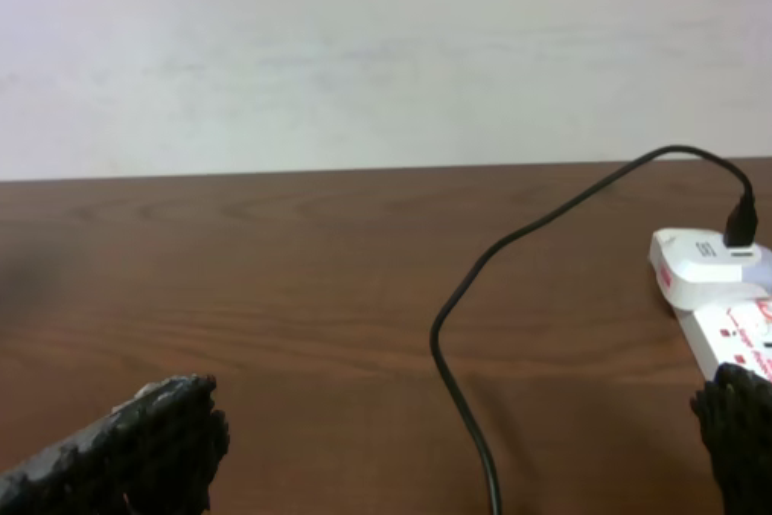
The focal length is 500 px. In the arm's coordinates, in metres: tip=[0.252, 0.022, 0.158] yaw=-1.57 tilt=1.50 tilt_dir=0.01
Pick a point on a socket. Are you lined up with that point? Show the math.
Socket: at (769, 340)
Spot straight below the gripper: below the picture
Offset right in the picture ≈ 0.180 m
Offset up in the picture ≈ 0.163 m
Picture right, in the arm's axes = (cos(yaw), sin(yaw)) = (cos(-1.57), sin(-1.57)) = (0.001, -1.000)
Picture up, in the arm's axes = (-sin(yaw), cos(yaw)) = (1.000, 0.001)
Move = offset right × picture right + offset up × picture up = 0.180 × (0.001, -1.000) + 0.163 × (1.000, 0.001) = (0.163, -0.180) m
Goal = tip + move = (0.252, 0.022) + (0.163, -0.180) = (0.415, -0.158) m
Distance to move = √(0.163² + (-0.180)²) = 0.243 m
Lined up (within 0.02 m)? 0.243 ≥ 0.02, so no
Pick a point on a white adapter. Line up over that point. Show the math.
White adapter: at (711, 264)
Spot straight below the gripper: below the picture
Offset right in the picture ≈ 0.157 m
Offset up in the picture ≈ 0.199 m
Picture right, in the arm's axes = (cos(yaw), sin(yaw)) = (cos(-1.57), sin(-1.57)) = (0.001, -1.000)
Picture up, in the arm's axes = (-sin(yaw), cos(yaw)) = (1.000, 0.001)
Move = offset right × picture right + offset up × picture up = 0.157 × (0.001, -1.000) + 0.199 × (1.000, 0.001) = (0.199, -0.157) m
Goal = tip + move = (0.252, 0.022) + (0.199, -0.157) = (0.451, -0.135) m
Distance to move = √(0.199² + (-0.157)²) = 0.253 m
Lined up before moving (within 0.02 m)? 0.253 ≥ 0.02, so no
